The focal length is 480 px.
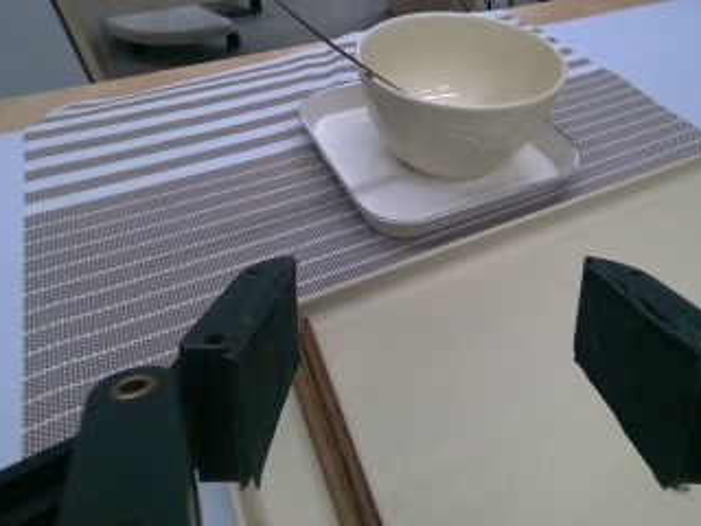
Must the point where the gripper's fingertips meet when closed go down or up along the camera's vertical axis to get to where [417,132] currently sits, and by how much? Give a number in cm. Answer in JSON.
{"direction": "up", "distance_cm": 7.7}

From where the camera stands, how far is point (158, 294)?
24.4cm

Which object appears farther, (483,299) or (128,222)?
(128,222)

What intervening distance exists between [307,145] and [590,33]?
32.3 centimetres

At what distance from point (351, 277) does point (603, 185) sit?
0.18 metres

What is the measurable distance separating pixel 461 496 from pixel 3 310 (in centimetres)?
22.8

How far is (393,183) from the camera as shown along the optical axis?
29.3 centimetres

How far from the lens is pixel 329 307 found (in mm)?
227

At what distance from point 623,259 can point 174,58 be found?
1.81 m

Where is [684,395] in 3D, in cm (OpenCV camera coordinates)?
(4.9, 2.0, 6.6)

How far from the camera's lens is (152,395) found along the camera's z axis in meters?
0.07

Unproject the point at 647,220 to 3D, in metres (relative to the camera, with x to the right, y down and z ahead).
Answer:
(0.174, -0.025, 0.265)

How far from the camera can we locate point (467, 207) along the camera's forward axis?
261mm

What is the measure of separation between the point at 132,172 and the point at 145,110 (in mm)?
75

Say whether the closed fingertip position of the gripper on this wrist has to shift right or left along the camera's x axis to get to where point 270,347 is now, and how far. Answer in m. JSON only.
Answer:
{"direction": "left", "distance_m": 0.032}

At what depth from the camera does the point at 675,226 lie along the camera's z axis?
261 millimetres

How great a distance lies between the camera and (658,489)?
169 mm

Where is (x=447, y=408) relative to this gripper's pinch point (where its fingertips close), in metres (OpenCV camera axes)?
(0.022, 0.053, 0.082)

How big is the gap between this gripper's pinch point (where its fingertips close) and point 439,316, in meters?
0.12

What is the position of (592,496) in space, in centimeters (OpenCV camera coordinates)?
(9.0, 8.7, 16.9)

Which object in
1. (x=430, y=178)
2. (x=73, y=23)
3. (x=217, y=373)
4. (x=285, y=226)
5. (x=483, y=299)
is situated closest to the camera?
(x=217, y=373)

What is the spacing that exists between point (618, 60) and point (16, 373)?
48.9 centimetres

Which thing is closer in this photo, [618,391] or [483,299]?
[618,391]

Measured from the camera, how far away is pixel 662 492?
16.9 cm

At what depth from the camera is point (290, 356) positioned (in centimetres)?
9.3

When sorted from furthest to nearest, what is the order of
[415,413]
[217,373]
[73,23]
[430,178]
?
1. [73,23]
2. [430,178]
3. [415,413]
4. [217,373]

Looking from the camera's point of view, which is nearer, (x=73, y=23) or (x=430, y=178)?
(x=430, y=178)
